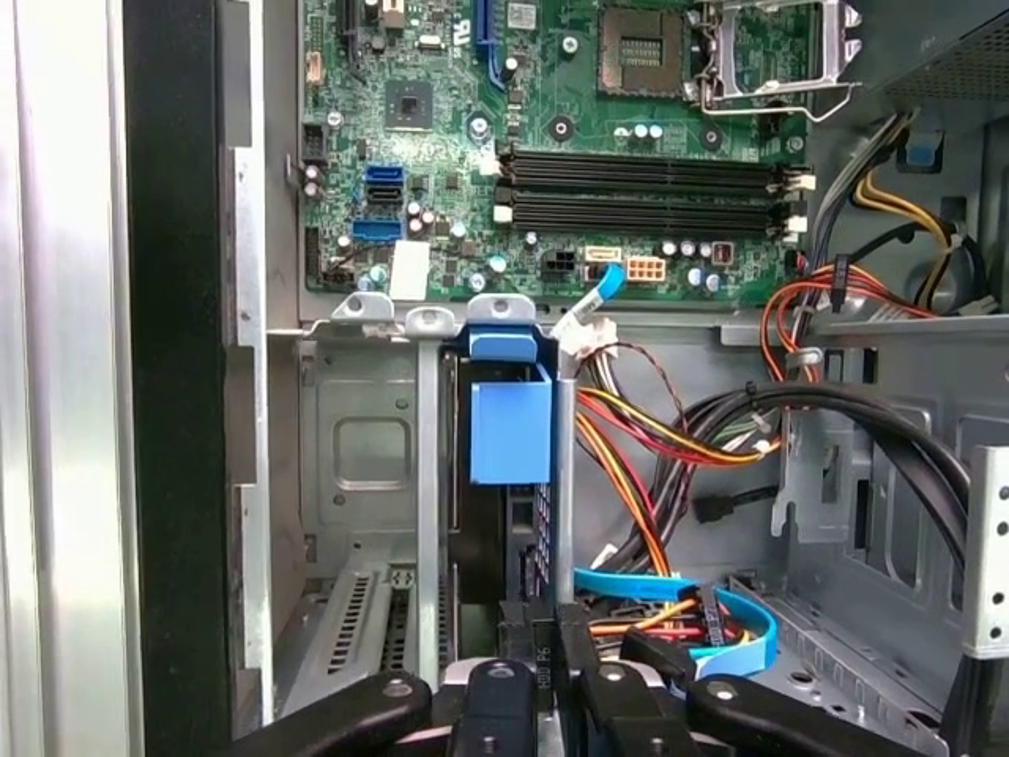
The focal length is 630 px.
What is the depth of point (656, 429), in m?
0.252
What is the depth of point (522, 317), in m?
0.155
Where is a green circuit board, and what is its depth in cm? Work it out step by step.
Location: (398, 78)
Opposite edges: (302, 149), (803, 153)
Span in pixels = √((803 - 302)² + (153 - 149)²) = 501 px
Physical span ≈ 24.0 cm
Distance from the camera = focal length · physical span / span in pixels = 630 · 24.0 / 501 = 30.2 cm
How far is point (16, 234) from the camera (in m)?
0.287
